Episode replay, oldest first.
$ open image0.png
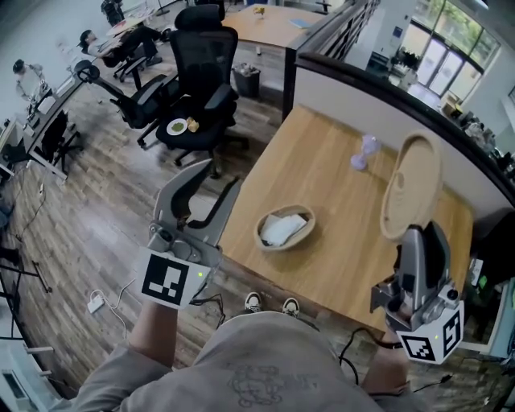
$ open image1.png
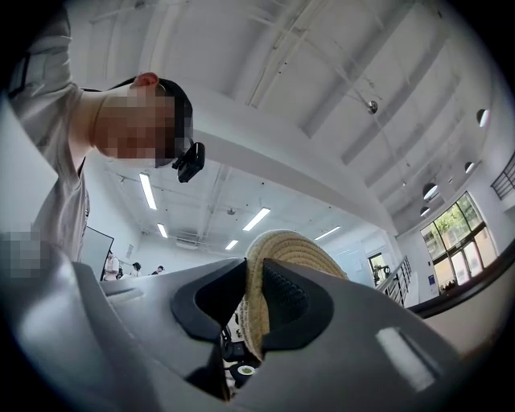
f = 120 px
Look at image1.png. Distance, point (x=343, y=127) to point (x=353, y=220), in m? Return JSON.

{"value_m": 4.21}

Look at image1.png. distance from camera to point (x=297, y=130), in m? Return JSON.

{"value_m": 2.15}

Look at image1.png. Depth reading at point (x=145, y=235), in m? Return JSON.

{"value_m": 4.50}

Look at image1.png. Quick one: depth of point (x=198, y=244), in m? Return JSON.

{"value_m": 5.13}

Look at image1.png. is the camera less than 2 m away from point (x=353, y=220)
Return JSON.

{"value": false}

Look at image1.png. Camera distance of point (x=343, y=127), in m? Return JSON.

{"value_m": 2.10}

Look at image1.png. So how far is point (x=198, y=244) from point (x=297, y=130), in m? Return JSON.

{"value_m": 5.73}

